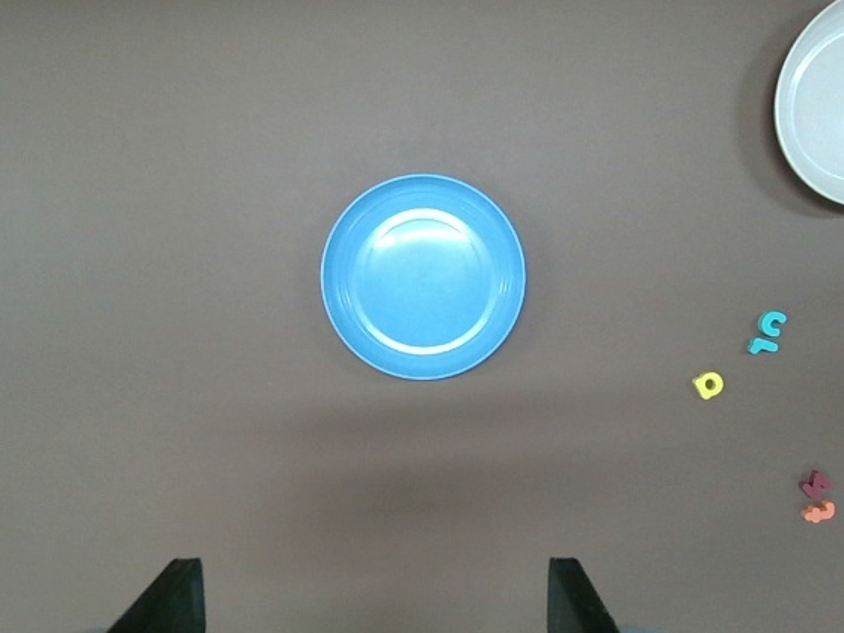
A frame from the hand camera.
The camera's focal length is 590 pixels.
Q1. I'm curious how wide the blue plate is. In centimetres, please. Number only.
A1. 19.7

